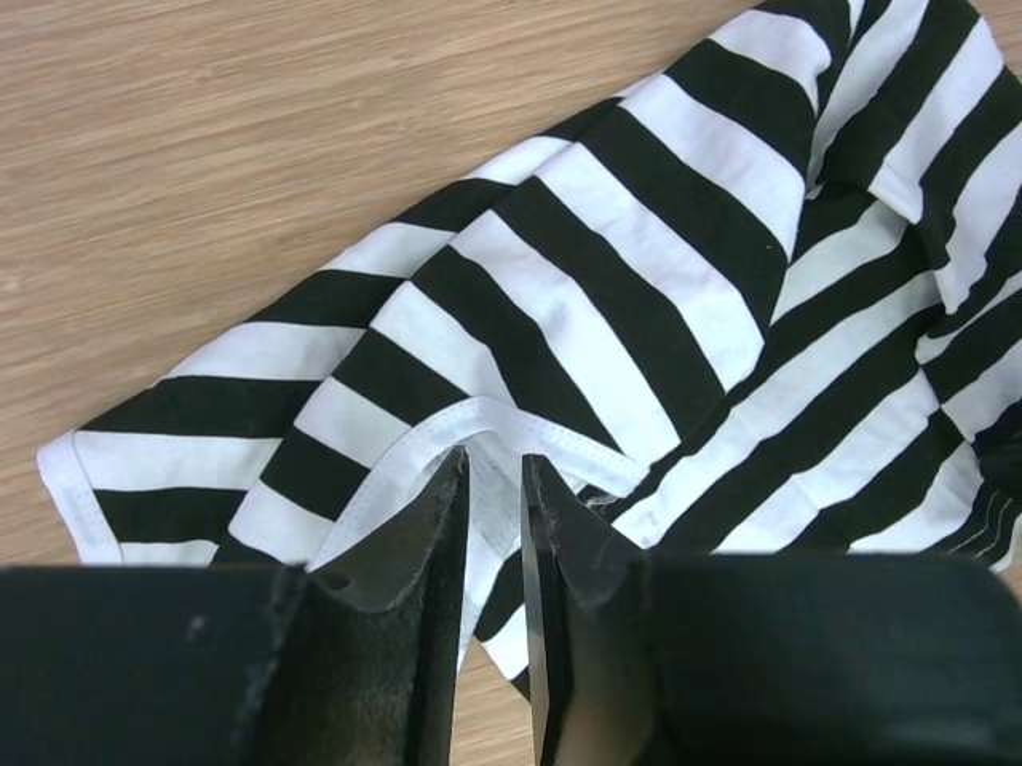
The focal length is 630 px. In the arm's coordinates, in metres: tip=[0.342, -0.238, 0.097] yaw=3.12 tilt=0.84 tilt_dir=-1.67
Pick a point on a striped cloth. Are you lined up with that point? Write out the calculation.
Striped cloth: pixel (728, 294)
Spot straight below the gripper: (486, 438)
Offset right in the picture ≈ 0.073 m
Offset up in the picture ≈ 0.046 m
Picture right, in the arm's axes = (cos(yaw), sin(yaw)) = (cos(3.12), sin(3.12)) = (-1.000, 0.022)
Picture up, in the arm's axes = (-sin(yaw), cos(yaw)) = (-0.022, -1.000)
Move = offset right * picture right + offset up * picture up = 0.073 * (-1.000, 0.022) + 0.046 * (-0.022, -1.000) = (-0.074, -0.044) m
Target = tip + move = (0.342, -0.238) + (-0.074, -0.044) = (0.268, -0.282) m
Length of the move = sqrt((-0.074)^2 + (-0.044)^2) = 0.086 m
Lined up (within 0.02 m)? 0.086 >= 0.02, so no
